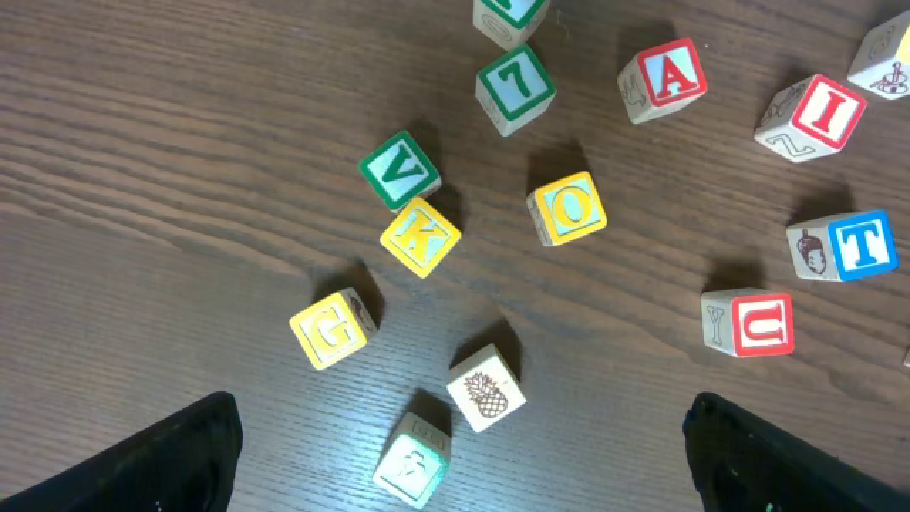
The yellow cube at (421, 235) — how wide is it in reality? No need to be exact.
1 inch
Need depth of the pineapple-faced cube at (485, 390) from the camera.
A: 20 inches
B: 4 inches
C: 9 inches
C
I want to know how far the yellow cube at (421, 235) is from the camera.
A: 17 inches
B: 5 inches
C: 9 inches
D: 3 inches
C
